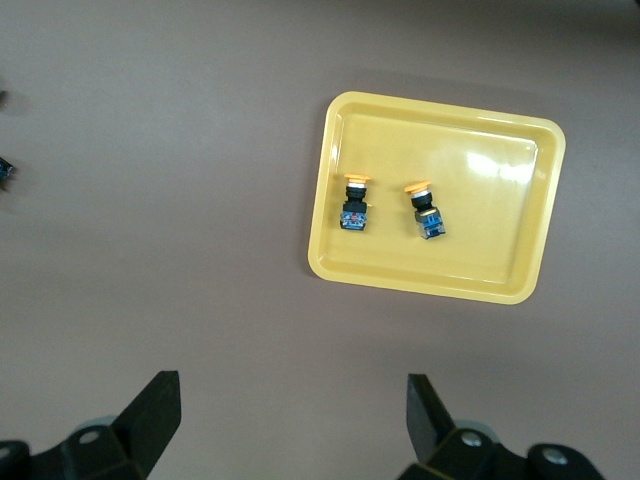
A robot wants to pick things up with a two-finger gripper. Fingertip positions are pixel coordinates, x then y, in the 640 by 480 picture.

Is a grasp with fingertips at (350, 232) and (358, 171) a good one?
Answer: Yes

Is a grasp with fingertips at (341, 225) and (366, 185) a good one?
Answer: No

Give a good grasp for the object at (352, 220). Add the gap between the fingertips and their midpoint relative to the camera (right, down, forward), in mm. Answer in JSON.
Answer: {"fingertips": [[335, 201], [372, 203]], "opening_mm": 53, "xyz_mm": [45, -57, 561]}

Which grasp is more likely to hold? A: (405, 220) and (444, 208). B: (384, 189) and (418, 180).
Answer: A

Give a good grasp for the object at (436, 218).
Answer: [[406, 215], [439, 203]]

